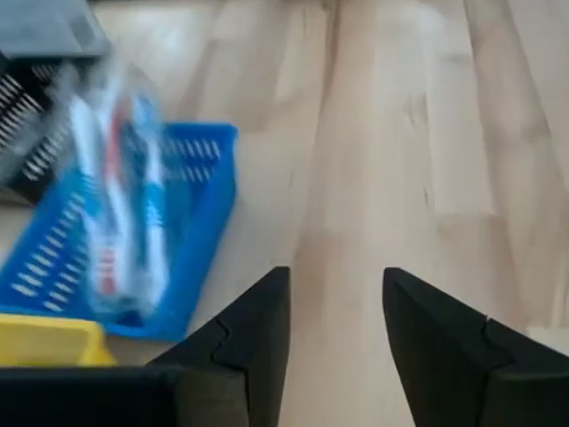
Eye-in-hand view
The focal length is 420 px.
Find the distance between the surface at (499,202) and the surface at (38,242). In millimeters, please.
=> 307 millimetres.
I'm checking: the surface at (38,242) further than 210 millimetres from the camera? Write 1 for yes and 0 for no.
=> 1
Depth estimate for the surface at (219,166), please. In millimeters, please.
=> 268 millimetres.
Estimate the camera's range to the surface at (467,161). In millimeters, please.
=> 309 millimetres.
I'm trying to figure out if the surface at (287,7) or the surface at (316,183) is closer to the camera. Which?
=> The surface at (316,183).
